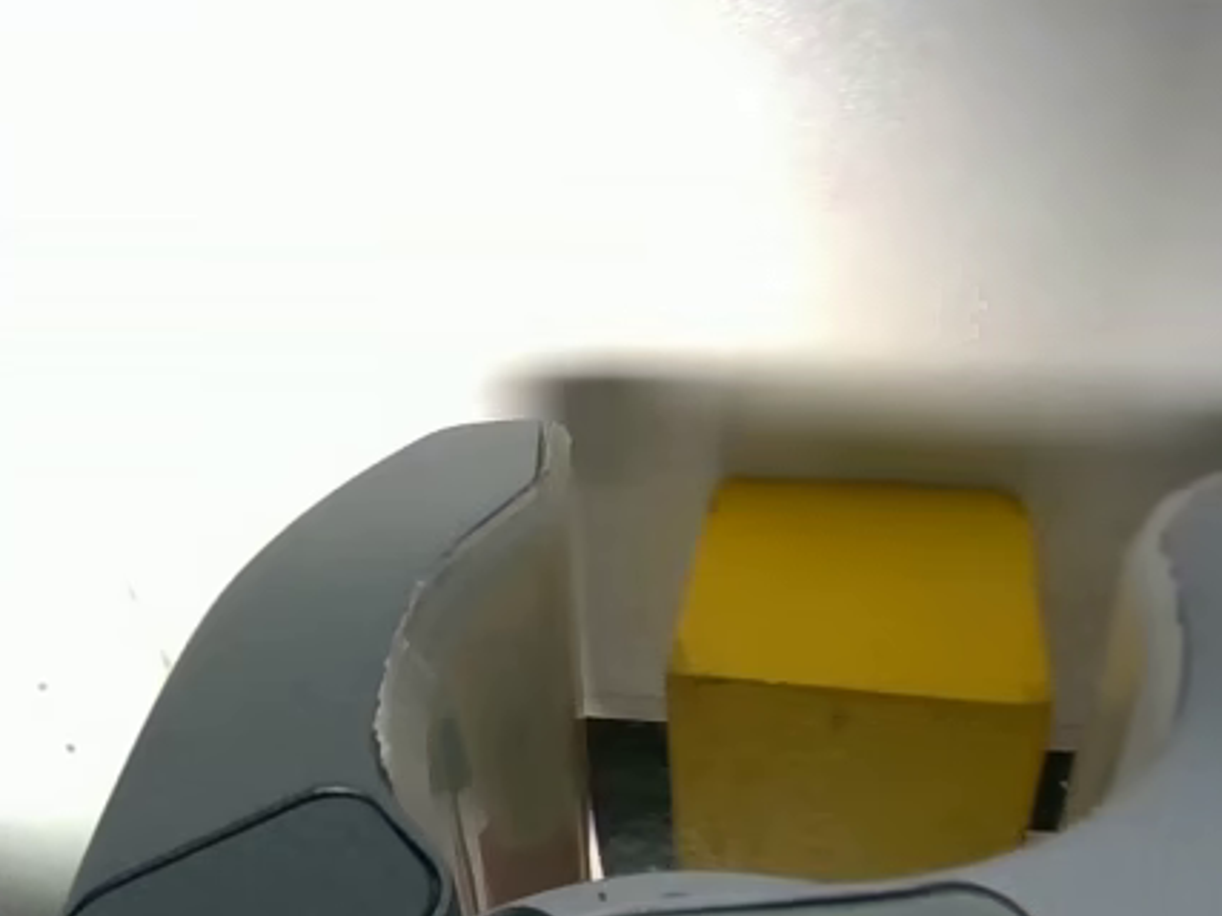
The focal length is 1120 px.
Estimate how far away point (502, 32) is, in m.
0.126
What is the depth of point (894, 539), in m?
0.139
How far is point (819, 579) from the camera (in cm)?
13.5
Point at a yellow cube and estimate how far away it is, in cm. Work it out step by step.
Pixel: (859, 656)
Opposite edges: (668, 679), (1045, 679)
Size in pixels = 1045 - 668 = 377 px
True size ≈ 4.0 cm
Depth = focal length · true size / size in pixels = 1120 · 4.0 / 377 = 11.9 cm
